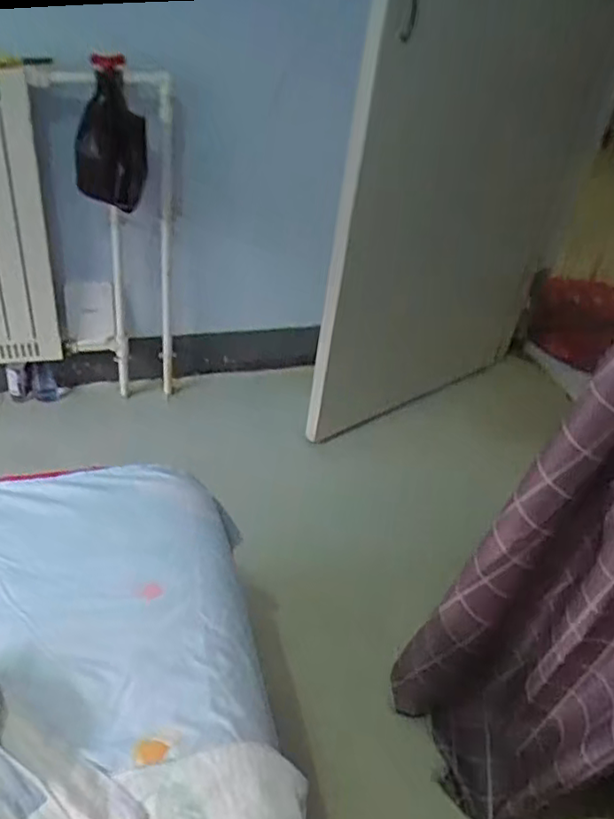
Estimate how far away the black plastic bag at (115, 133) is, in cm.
150.1
